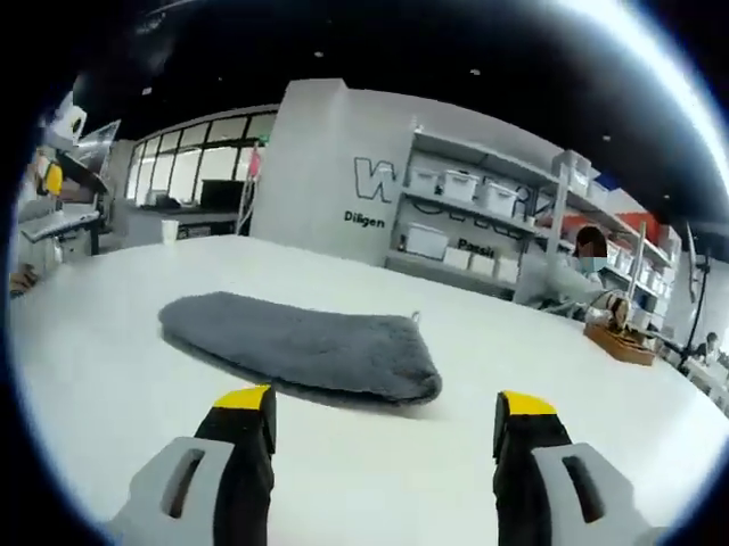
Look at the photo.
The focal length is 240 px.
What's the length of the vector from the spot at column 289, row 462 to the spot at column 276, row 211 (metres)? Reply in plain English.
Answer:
Best guess: 2.84 m.
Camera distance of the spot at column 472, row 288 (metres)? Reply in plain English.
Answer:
It's about 2.54 m away.
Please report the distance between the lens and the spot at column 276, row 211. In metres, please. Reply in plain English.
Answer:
Close to 2.55 m.
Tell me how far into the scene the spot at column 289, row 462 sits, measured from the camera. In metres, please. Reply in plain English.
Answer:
The depth is 0.14 m.
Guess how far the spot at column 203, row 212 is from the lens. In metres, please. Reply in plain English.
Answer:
It's roughly 1.94 m from the lens.
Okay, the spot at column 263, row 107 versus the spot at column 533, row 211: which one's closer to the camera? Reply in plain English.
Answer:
It's the spot at column 533, row 211.
